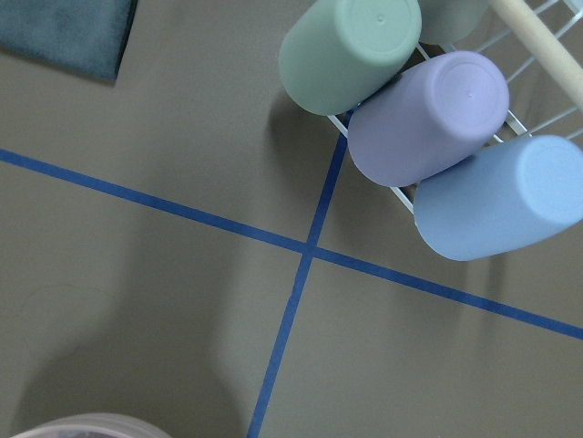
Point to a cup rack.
(x=545, y=47)
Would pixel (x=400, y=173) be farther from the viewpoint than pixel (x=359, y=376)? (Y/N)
N.
